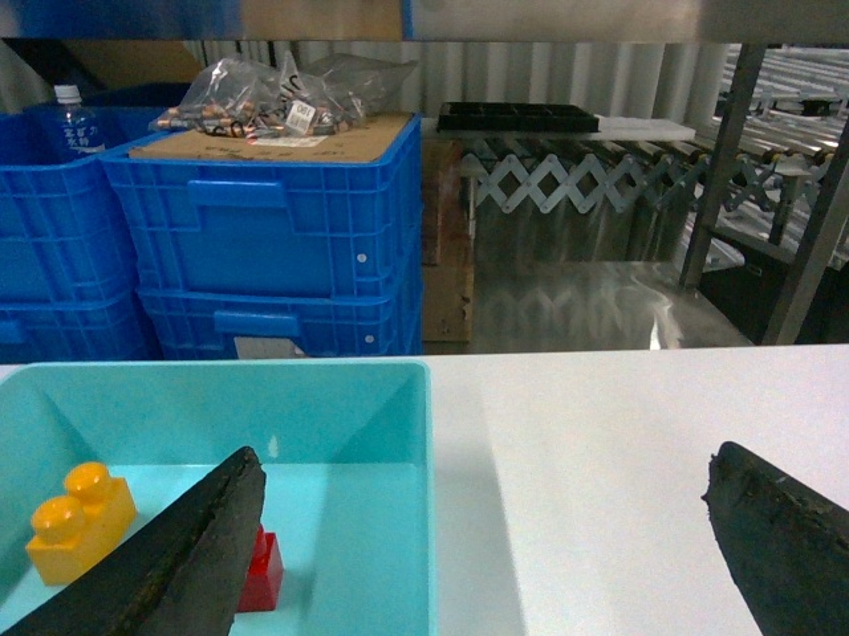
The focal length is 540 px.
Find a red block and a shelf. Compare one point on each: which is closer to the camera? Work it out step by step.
Red block: at (264, 571), depth ~ 32.4 cm
Shelf: at (719, 158), depth ~ 123.4 cm
Comparison: 32.4 < 123.4
Closer to the camera: red block
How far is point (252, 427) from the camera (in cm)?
43.5
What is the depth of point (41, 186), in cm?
55.4
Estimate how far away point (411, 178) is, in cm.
80.4
